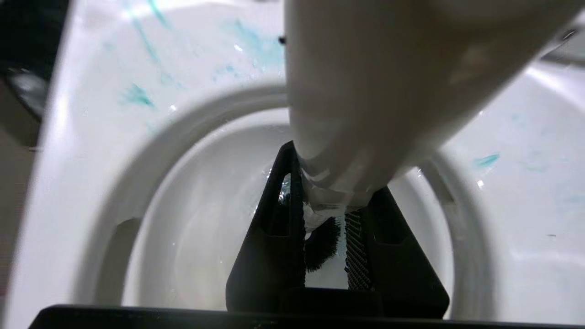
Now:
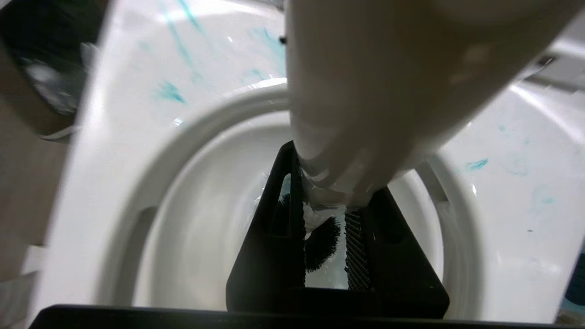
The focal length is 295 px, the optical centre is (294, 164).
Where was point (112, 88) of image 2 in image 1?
[77, 95]
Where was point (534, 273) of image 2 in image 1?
[559, 282]
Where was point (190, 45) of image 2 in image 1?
[157, 42]
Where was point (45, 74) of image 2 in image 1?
[32, 83]
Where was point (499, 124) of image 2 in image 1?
[511, 113]
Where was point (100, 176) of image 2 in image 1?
[68, 191]
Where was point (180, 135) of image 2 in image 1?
[153, 142]
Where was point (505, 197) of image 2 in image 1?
[521, 196]
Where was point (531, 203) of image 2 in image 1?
[552, 202]
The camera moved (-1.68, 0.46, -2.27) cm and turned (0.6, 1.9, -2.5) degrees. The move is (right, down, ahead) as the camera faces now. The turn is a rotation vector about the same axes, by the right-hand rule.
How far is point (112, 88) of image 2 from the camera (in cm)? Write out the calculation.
Same point in image 1: (77, 95)
Lens distortion: small
Without the rotation = (77, 95) rotated by (-0.6, -1.9, 2.5) degrees = (65, 87)
Parallax in x = 65 - 112 = -47 px
Pixels from centre = 65 - 294 = -229 px
Depth = (focal length * move right - pixels from centre * move ahead) / parallax = (295 * (-1.68) - (-229) * (-2.27)) / (-47) = (-495.6 - 519.83) / (-47) = -1015.43 / (-47) = 21.6 cm
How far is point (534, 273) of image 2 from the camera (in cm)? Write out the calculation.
Same point in image 1: (559, 282)
Lens distortion: small
Without the rotation = (559, 282) rotated by (-0.6, -1.9, 2.5) degrees = (538, 293)
Parallax in y = 293 - 273 = 20 px
Pixels from centre = 293 - 164 = 129 px
Depth = (focal length * move down - pixels from centre * move ahead) / parallax = (295 * 0.46 - 129 * (-2.27)) / 20 = (135.7 - (-292.83)) / 20 = 428.53 / 20 = 21.4 cm
